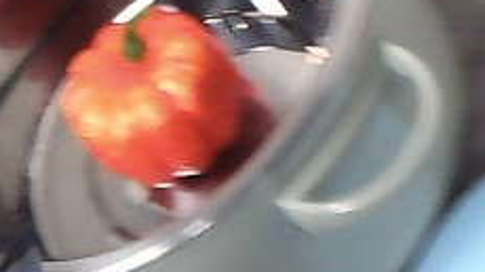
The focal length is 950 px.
Width of the pumpkin at <154, 95> please. Report lengths in centimetres. My estimate is 8.0 centimetres.
The pumpkin at <154, 95> — depth in centimetres? Roughly 40.0 centimetres from the viewpoint.
